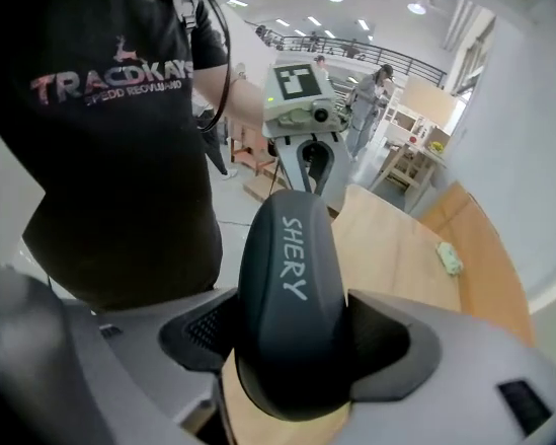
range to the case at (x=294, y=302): 77 millimeters
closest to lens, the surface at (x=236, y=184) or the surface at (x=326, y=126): The surface at (x=326, y=126)
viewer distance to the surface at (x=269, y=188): 1746 millimeters
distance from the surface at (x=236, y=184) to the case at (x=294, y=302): 1914 millimeters
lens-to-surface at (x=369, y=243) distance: 528 millimeters
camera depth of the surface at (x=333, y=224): 575 millimeters
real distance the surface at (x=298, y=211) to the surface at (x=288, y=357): 88 millimeters
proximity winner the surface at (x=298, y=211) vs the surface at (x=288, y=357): The surface at (x=288, y=357)
